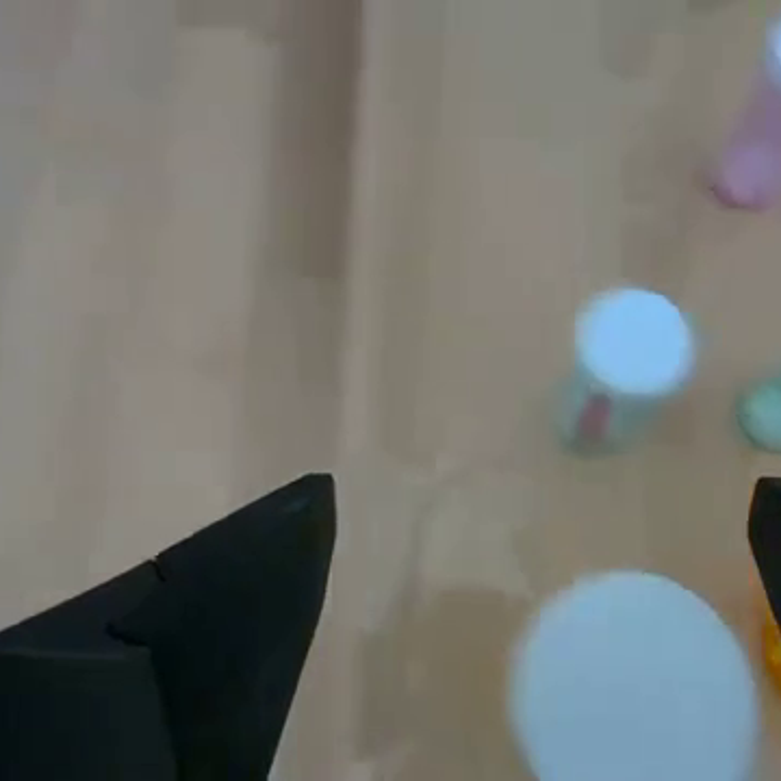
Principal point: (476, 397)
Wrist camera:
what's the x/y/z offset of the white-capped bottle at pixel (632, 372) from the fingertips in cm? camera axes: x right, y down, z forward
2.5, -2.5, 4.9
